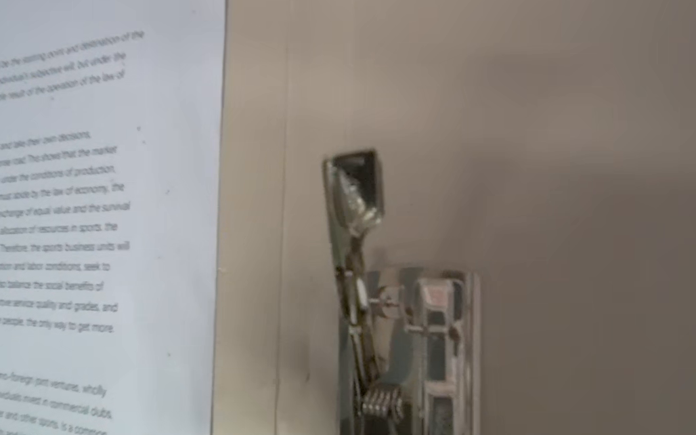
Give the depth of the printed sheet at pixel (26,241) relative to the camera. [inches]
Answer:
6.3 inches.
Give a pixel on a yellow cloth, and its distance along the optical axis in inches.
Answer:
Yellow cloth not found.
Guess how far the spot at pixel (353,362) is from the lens. [inches]
Answer:
4.9 inches.
Is the spot at pixel (665,372) less than 2.6 inches out from the lens?
Answer:
No.
